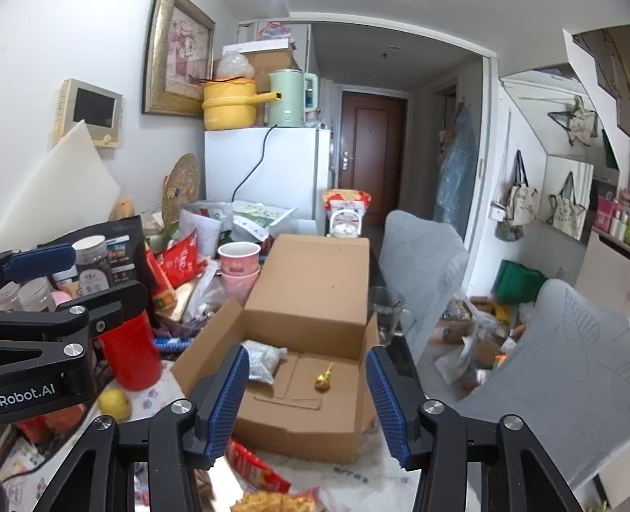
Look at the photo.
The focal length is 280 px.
How far into the scene is the red packet near [253, 468], counting from the camera? ~263 mm
How far into the scene is the point at [316, 250], counting from the camera? ~642 mm
How far into the scene is the point at [207, 108], counting from the camera? ~948 mm
How far into the scene is the point at [394, 152], counting from the camera? ~3674 mm
How far into the scene is the point at [186, 351], counting from the camera? ~346 mm
